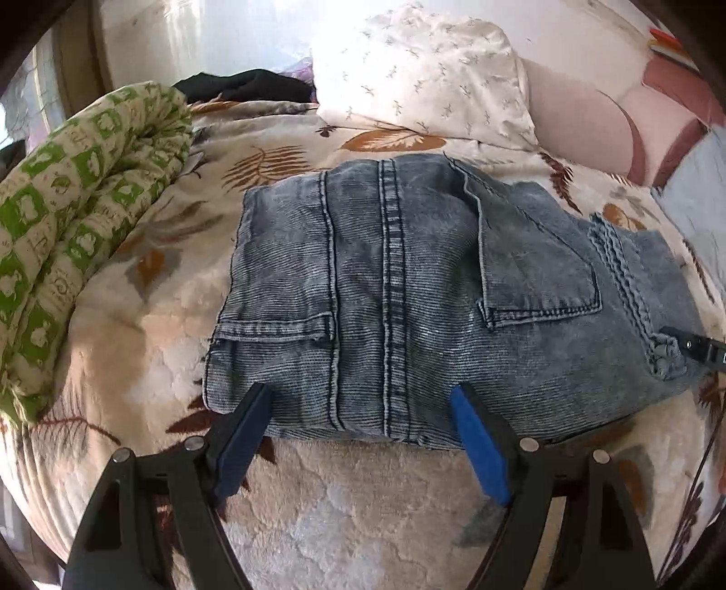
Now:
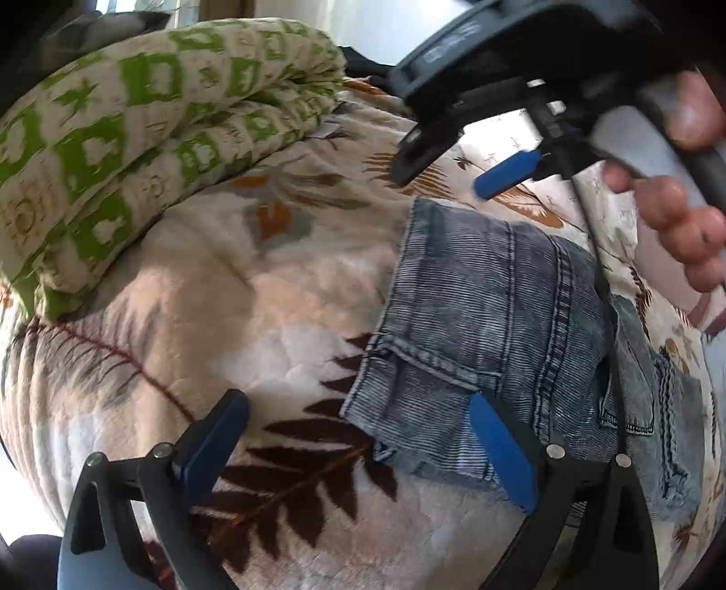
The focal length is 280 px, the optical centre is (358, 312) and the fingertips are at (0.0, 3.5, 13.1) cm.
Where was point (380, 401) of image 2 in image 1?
[224, 388]
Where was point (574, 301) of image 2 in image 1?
[405, 210]
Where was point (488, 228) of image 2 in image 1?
[300, 187]
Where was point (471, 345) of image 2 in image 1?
[300, 299]
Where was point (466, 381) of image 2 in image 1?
[292, 334]
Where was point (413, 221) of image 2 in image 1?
[243, 213]
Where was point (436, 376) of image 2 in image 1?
[264, 342]
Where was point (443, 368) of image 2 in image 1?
[267, 332]
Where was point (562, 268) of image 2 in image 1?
[384, 185]
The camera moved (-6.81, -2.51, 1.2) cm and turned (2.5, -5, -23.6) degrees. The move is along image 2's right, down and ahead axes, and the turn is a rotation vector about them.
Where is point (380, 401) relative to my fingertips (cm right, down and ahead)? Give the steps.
Match in image 1: (224, 388)
Lens distortion: too large to triangulate
Depth ≈ 11.3 cm
Right of the camera = (x - centre x) · depth / focal length = (380 - 358) · 11.3 / 280 = 0.9 cm
Down from the camera = (y - centre y) · depth / focal length = (401 - 312) · 11.3 / 280 = 3.6 cm
From the fingertips = (right, down, depth) - fingertips = (0.9, 3.6, 11.3) - (0.0, 3.5, 13.1) = (0.9, 0.1, -1.8) cm
Between the fingers? yes
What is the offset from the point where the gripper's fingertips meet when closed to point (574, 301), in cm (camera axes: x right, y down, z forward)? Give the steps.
Match in image 1: (405, 210)
Lens distortion: too large to triangulate
Depth ≈ 12.4 cm
Right of the camera ≈ 12.3 cm
Down from the camera ≈ -0.7 cm
From the fingertips = (right, down, depth) - fingertips = (12.3, -0.7, 12.4) - (0.0, 3.5, 13.1) = (12.3, -4.2, -0.7) cm
Between the fingers? no
